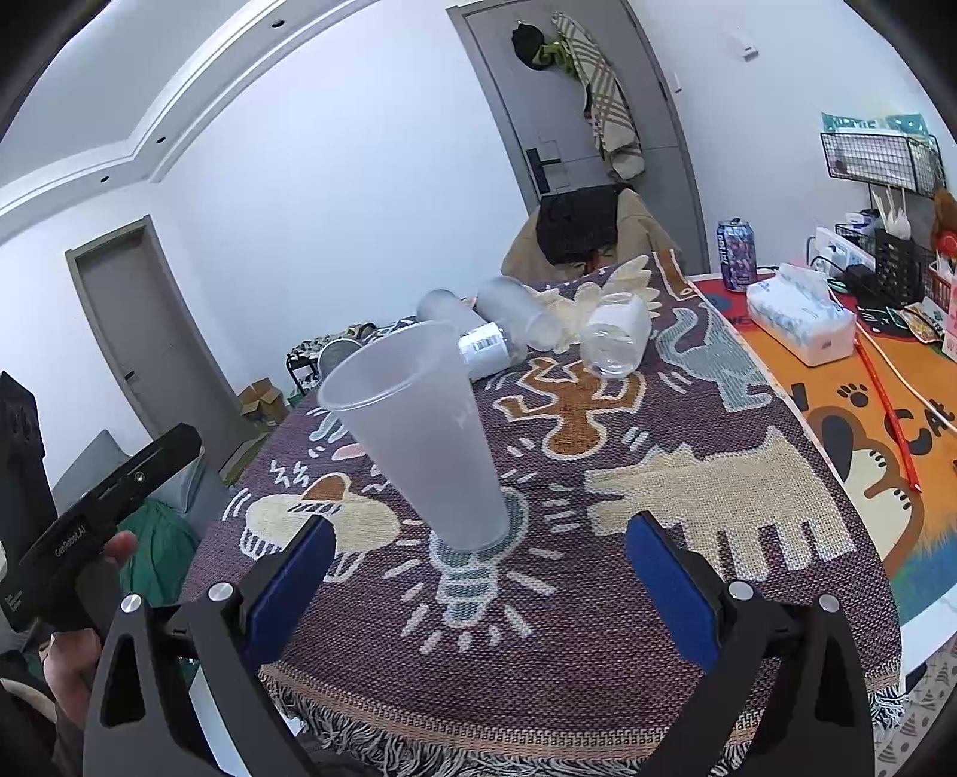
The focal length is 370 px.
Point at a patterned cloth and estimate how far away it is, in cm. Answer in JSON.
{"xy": [530, 654], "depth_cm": 17.9}
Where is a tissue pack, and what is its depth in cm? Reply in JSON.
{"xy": [782, 303], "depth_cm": 30.5}
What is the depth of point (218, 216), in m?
1.766
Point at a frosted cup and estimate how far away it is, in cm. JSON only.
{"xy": [400, 395], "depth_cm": 16.8}
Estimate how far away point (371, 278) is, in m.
1.953
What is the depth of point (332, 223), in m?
1.779
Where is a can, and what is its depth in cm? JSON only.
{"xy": [735, 235], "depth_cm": 40.7}
